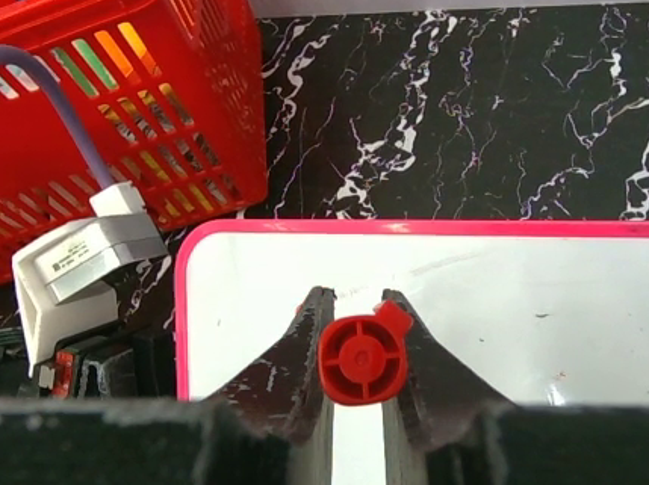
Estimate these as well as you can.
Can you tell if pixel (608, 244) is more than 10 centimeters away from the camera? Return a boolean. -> True
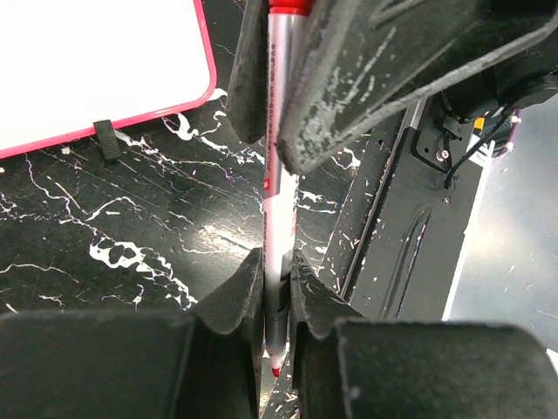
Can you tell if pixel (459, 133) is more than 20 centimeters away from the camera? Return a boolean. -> True
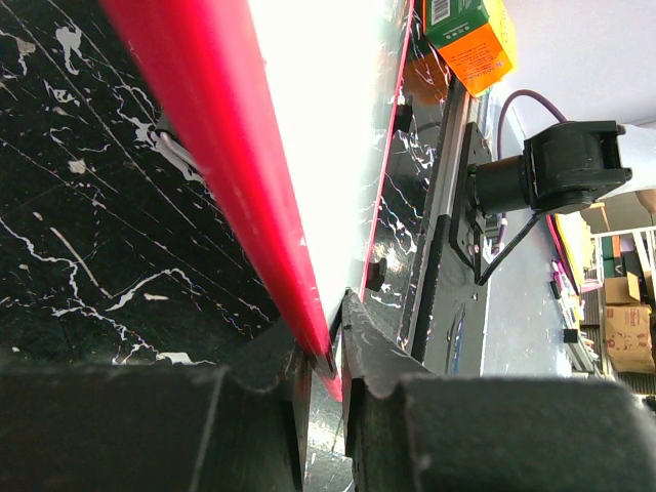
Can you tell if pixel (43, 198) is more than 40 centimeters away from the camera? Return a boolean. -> False
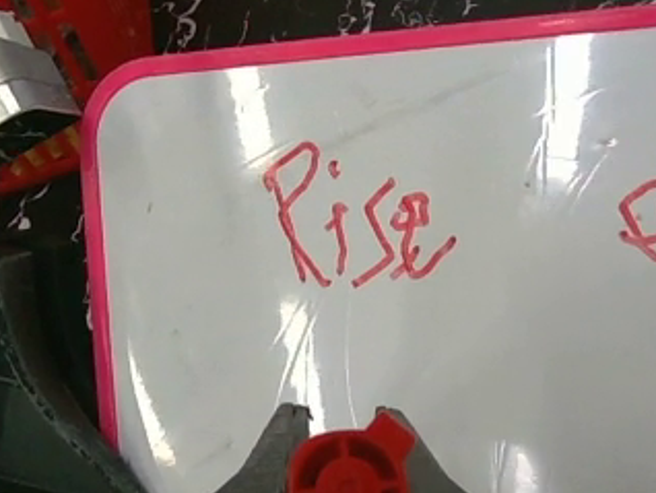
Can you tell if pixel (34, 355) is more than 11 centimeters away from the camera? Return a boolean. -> True
